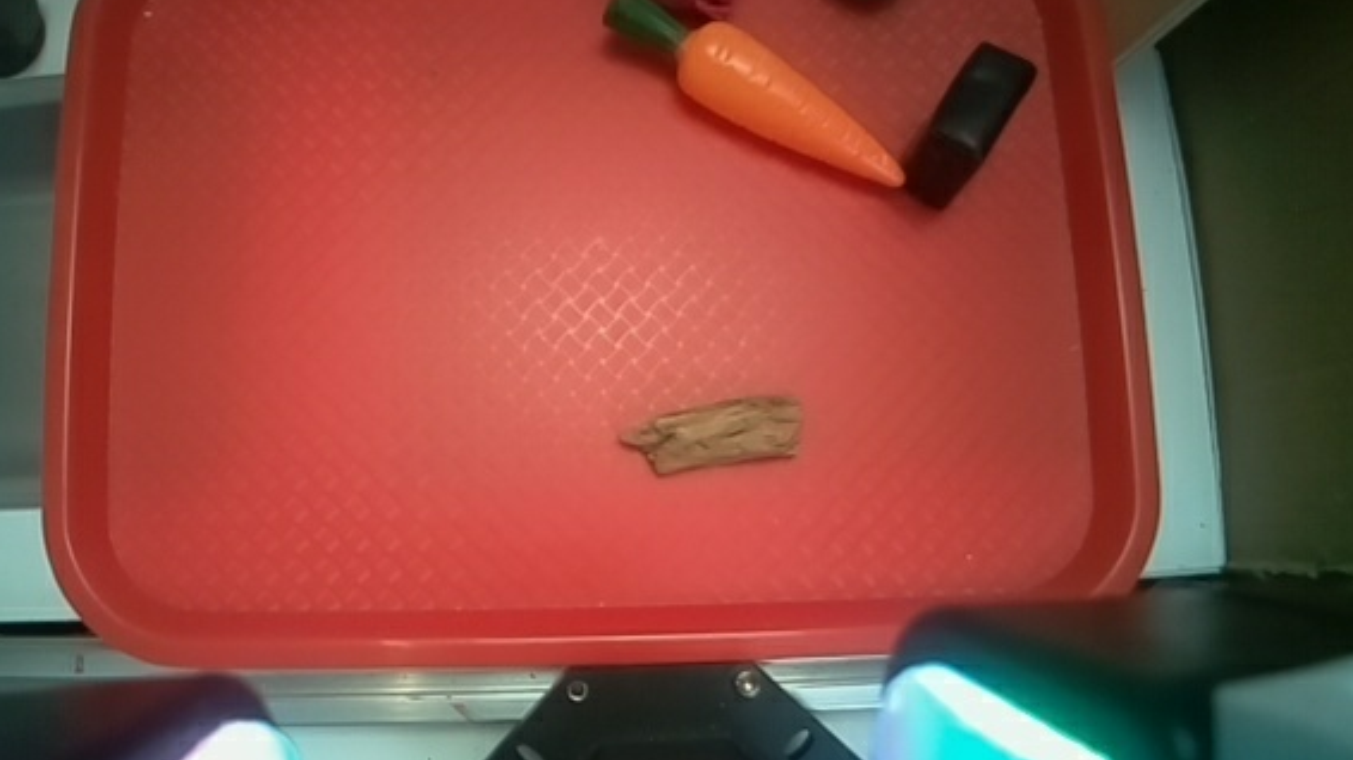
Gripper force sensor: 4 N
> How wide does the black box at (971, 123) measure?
Around 2.2 cm.
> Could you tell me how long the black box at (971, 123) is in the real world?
Around 5.6 cm.
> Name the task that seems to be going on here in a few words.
Picking up objects from a tray
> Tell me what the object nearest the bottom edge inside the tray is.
It is a rough brown piece that looks like wood or bark.
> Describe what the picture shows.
A gripper's camera looks down at a red tray holding a toy carrot, a dark rectangular block and a rough brown piece that looks like wood.
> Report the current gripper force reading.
The gripper force reading is 4 N.
